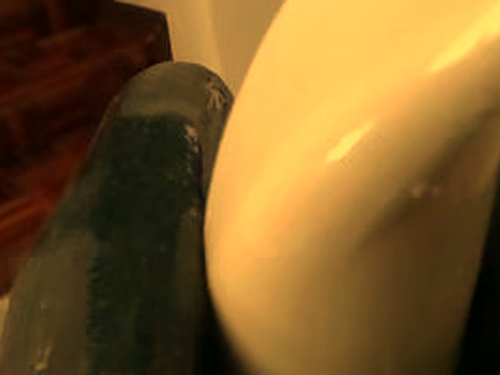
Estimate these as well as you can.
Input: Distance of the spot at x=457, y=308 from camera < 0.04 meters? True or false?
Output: False
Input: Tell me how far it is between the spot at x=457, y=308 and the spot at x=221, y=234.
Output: 0.020 meters
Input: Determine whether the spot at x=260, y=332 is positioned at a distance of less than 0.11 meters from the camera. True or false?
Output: True
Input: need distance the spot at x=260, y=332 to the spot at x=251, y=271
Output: 0.005 meters
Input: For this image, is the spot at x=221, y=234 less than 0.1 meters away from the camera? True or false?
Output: True
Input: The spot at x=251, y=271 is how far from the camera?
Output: 0.058 meters
